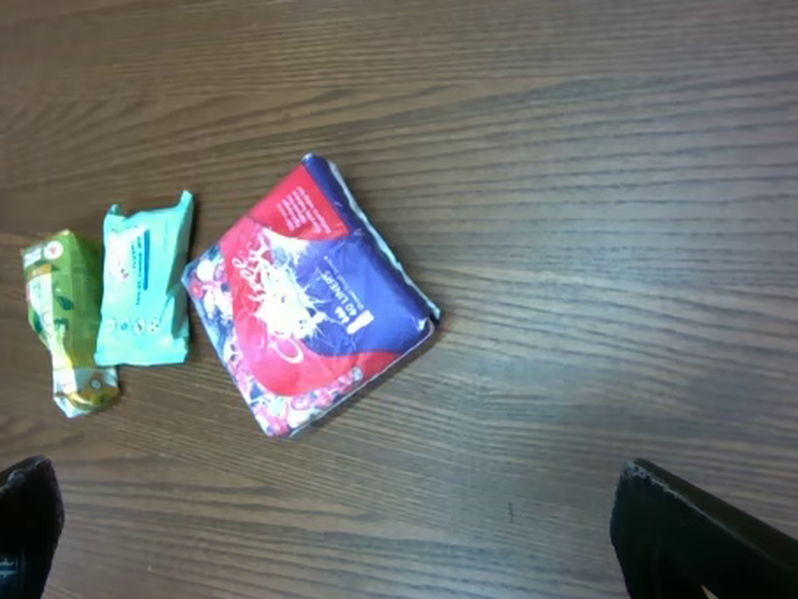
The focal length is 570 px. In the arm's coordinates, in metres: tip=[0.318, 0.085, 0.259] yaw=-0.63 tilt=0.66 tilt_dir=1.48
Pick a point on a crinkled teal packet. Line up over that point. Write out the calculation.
Crinkled teal packet: pixel (145, 319)
Going straight down, the gripper lands at: (500, 390)
Error right in the image: about -0.250 m
Error up in the image: about 0.046 m
Image right, in the arm's axes = (cos(yaw), sin(yaw)) = (cos(-0.63), sin(-0.63)) = (0.808, -0.589)
Image up, in the arm's axes = (-sin(yaw), cos(yaw)) = (0.589, 0.808)
Move = error right * image right + error up * image up = -0.250 * (0.808, -0.589) + 0.046 * (0.589, 0.808) = (-0.175, 0.184) m
Goal = tip + move = (0.318, 0.085) + (-0.175, 0.184) = (0.143, 0.269) m
Distance to move = sqrt((-0.175)^2 + 0.184^2) = 0.254 m
Already lined up (within 0.02 m)? 0.254 >= 0.02, so no
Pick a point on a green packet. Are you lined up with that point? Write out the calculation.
Green packet: pixel (62, 261)
Going straight down, the gripper lands at: (500, 390)
Error right in the image: about -0.324 m
Error up in the image: about 0.092 m
Image right, in the arm's axes = (cos(yaw), sin(yaw)) = (cos(-0.63), sin(-0.63)) = (0.808, -0.589)
Image up, in the arm's axes = (-sin(yaw), cos(yaw)) = (0.589, 0.808)
Move = error right * image right + error up * image up = -0.324 * (0.808, -0.589) + 0.092 * (0.589, 0.808) = (-0.208, 0.265) m
Goal = tip + move = (0.318, 0.085) + (-0.208, 0.265) = (0.110, 0.350) m
Distance to move = sqrt((-0.208)^2 + 0.265^2) = 0.337 m
Lined up (within 0.02 m)? 0.337 >= 0.02, so no
